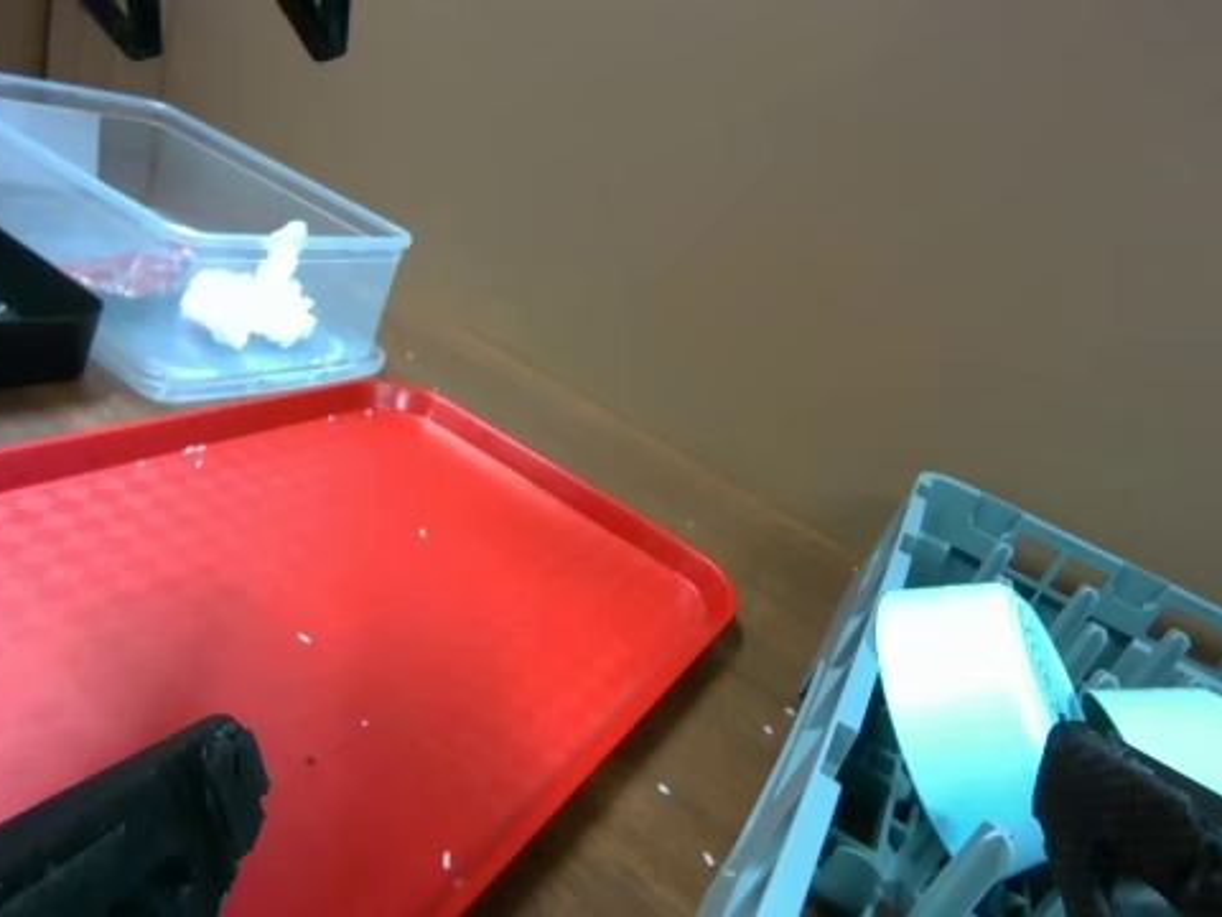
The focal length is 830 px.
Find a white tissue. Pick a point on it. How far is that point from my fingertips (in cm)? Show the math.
Where the fingertips would meet: pixel (644, 760), depth ≈ 9.5 cm
White tissue: pixel (238, 304), depth ≈ 49.5 cm
Ahead = object depth − fingertip depth = 49.5 − 9.5 = 40.0 cm
Right of the fingertips ≈ -24.5 cm
Down from the fingertips ≈ -12.6 cm
Distance = √(ahead² + right² + down²) = √(40.0² + (-24.5)² + (-12.6)²) = 48.6 cm
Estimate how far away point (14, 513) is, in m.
0.358
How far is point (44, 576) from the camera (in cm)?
33.3
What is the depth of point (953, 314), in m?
0.566
